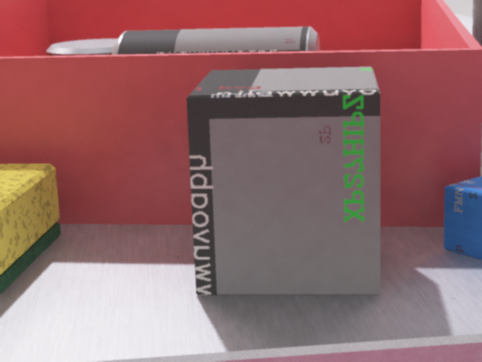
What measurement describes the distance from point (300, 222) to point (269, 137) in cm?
3.2

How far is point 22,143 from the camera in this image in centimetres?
43.1

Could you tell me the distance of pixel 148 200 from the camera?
1.409 ft

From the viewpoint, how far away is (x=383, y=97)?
1.322 feet

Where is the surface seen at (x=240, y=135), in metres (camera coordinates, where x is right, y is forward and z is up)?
(0.000, 0.327, 0.015)

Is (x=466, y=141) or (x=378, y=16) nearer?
(x=466, y=141)

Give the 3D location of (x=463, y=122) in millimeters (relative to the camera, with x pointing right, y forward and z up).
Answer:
(92, 401, 24)

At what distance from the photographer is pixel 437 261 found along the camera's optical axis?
0.370 m

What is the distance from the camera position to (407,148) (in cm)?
40.7

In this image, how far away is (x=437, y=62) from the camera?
0.396 m

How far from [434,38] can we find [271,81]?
382 millimetres

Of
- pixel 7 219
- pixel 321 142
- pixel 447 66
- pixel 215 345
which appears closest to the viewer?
pixel 215 345

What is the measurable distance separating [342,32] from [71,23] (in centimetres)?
28.5

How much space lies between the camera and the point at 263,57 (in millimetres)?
406

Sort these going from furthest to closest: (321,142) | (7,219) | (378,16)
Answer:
(378,16), (7,219), (321,142)

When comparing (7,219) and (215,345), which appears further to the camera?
(7,219)

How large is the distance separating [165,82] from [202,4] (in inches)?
23.72

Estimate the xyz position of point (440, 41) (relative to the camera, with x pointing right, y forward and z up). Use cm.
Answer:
(12.7, 61.5, 8.8)

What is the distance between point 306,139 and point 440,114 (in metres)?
0.098

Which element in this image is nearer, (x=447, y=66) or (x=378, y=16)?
(x=447, y=66)

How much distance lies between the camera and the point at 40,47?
1.007 m

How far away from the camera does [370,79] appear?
347 millimetres

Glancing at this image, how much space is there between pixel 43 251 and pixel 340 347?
0.490 ft
